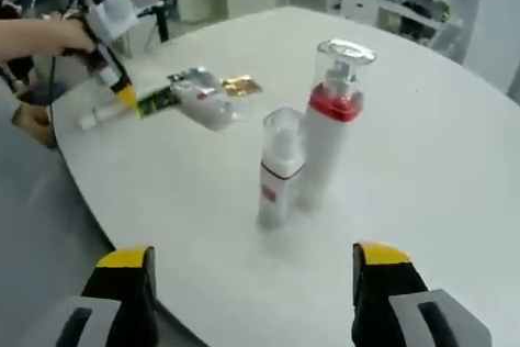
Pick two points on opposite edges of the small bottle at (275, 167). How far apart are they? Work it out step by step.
True size ≈ 3.0 cm
Edge pixels: (261, 166), (301, 169)
Size in the image = √((301 − 261)² + (169 − 166)²) = 40 px
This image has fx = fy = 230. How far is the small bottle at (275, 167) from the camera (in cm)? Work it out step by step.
Depth = focal length × true size / size in the image = 230 × 3.0 / 40 = 17.2 cm
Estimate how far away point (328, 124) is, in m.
0.169
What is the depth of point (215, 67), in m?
0.496
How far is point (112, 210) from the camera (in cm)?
23.8
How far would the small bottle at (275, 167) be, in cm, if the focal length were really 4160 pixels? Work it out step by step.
Depth = focal length × true size / size in the image = 4160 × 3.0 / 40 = 312.0 cm
